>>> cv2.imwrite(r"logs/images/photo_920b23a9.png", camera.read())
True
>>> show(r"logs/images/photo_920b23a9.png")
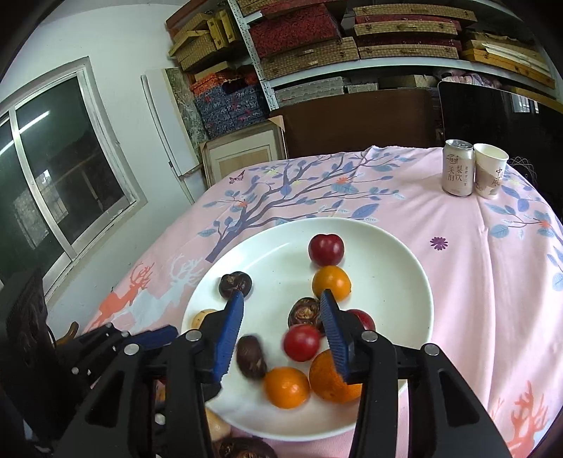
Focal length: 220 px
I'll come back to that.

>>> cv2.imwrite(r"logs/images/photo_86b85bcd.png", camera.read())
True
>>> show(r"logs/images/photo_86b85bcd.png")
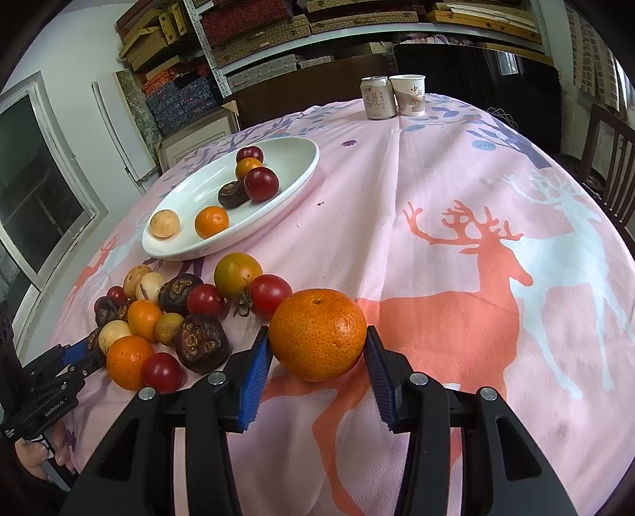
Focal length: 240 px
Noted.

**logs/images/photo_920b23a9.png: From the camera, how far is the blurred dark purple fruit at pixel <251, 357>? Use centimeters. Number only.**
16.9

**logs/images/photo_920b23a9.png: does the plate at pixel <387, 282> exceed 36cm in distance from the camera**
no

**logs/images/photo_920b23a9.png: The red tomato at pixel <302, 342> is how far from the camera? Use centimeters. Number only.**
15.3

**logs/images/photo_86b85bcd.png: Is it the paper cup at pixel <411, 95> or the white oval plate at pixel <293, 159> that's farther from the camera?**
paper cup

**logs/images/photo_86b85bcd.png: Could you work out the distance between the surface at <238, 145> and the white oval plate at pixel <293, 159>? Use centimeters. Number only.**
34.1

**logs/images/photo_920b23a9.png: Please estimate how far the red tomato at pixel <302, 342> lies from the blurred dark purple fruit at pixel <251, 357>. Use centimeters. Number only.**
5.1

